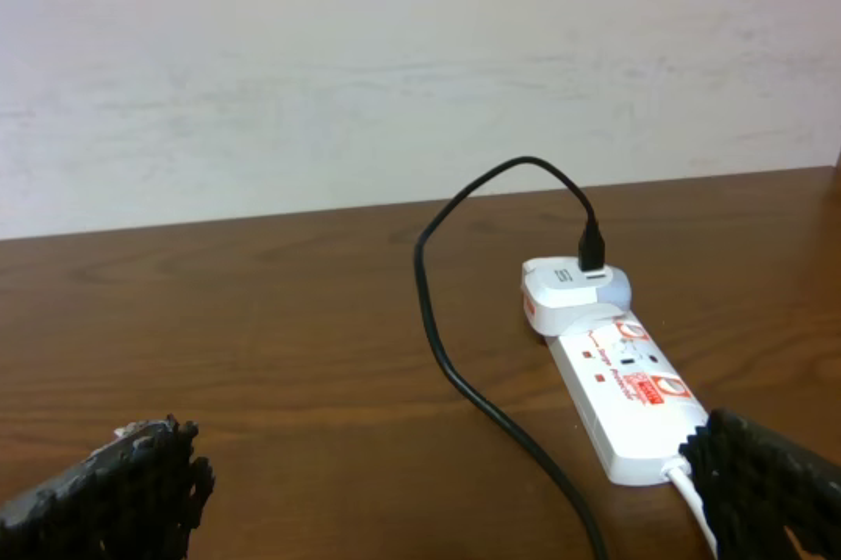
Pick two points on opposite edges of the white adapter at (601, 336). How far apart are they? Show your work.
Physical size: about 15.0 cm
Opposite edges: (562, 258), (669, 468)
Size in the image = sqrt((669 - 562)^2 + (468 - 258)^2) = 236 px
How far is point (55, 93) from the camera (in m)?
0.527
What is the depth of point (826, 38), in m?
0.565
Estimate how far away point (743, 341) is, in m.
0.366
